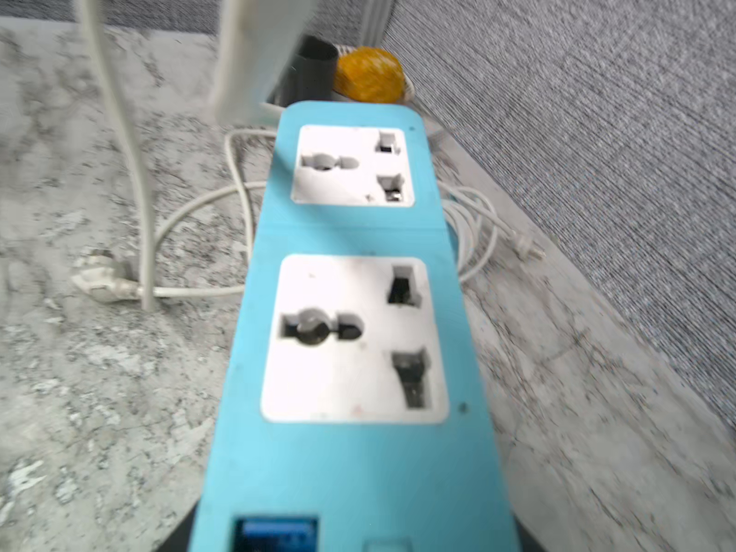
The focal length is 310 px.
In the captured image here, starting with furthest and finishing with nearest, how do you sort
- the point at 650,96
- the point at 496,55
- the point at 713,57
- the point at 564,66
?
the point at 496,55, the point at 564,66, the point at 650,96, the point at 713,57

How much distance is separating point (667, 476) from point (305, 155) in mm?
449

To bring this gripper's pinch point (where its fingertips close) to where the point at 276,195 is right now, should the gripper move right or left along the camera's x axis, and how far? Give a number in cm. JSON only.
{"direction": "left", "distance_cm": 2.4}

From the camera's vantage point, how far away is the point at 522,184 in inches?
20.55

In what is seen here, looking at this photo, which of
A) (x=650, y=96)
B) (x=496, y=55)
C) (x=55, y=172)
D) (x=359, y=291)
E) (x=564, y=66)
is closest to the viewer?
(x=359, y=291)

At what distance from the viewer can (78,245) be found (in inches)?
10.79

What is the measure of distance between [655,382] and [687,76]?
1.075ft

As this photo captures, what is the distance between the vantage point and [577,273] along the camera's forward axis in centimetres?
47.2

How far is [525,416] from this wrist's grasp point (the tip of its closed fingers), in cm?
28.2

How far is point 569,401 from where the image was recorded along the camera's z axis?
34.3 cm

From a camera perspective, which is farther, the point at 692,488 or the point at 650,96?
the point at 650,96

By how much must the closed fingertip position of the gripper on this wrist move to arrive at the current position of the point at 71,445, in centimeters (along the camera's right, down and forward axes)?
(-19.9, 5.7, 10.2)

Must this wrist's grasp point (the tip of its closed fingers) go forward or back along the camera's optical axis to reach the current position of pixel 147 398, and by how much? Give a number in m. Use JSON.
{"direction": "forward", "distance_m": 0.130}

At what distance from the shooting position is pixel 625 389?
377mm

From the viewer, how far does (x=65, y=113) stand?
0.36 metres

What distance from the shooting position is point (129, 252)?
0.29 m

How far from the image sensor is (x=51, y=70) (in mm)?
397

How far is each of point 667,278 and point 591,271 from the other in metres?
0.08

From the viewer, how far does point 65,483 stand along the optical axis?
0.616 feet

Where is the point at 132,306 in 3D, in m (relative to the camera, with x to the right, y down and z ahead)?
(-0.207, 0.025, 0.259)

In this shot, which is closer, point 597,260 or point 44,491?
point 44,491

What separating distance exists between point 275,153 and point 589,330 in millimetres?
462

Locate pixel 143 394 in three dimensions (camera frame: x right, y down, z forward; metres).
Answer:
(-0.171, 0.084, 0.227)

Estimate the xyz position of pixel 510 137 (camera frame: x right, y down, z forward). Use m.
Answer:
(0.237, -0.217, 0.528)

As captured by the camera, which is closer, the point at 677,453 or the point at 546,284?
the point at 677,453

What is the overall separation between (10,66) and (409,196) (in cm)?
62.0

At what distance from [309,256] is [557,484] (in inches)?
13.11
